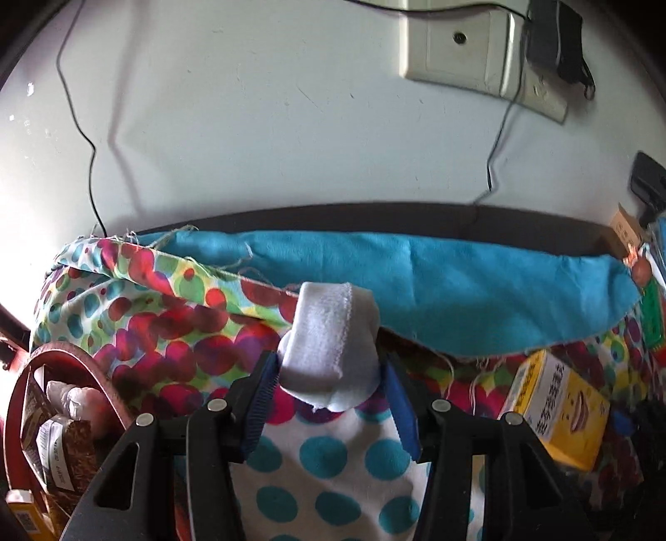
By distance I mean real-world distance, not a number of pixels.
Input: Kindly provide the distance between the spot at (300,469) and the spot at (381,284).
Output: 12.5cm
Input: Could you estimate how far the spot at (472,377) is from the camera?
Output: 13.1cm
Input: When you look at this picture and think about how far things are from the camera, which would you say is nearer, the spot at (292,418) or the spot at (381,284)?
Output: the spot at (292,418)
Input: Is the spot at (539,273) more than 30cm from where the picture was taken?
Output: no
Input: If you measured straight from the spot at (448,370) to the spot at (367,80) with a ruler, what would you get?
Output: 20.4cm
Input: Identify the one closer to the camera: the spot at (448,370) or the spot at (300,469).
Output: the spot at (300,469)
Input: How far into the scene is the spot at (367,80), counting from the camera?
Output: 13.9cm
